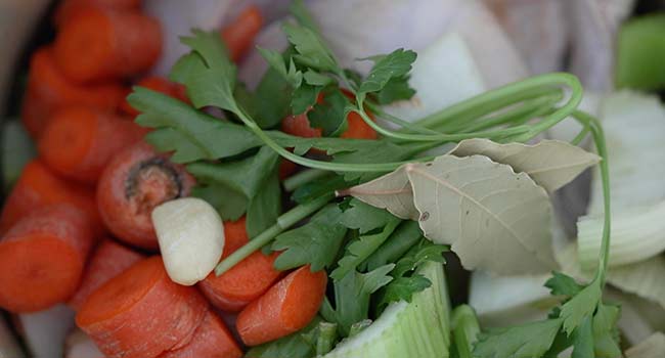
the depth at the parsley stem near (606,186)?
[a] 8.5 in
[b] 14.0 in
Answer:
[b] 14.0 in
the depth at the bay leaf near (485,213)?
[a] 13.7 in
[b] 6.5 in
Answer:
[a] 13.7 in
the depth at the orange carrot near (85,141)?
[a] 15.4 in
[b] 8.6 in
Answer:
[a] 15.4 in
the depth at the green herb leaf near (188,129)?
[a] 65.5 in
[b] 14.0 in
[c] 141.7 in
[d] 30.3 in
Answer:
[b] 14.0 in
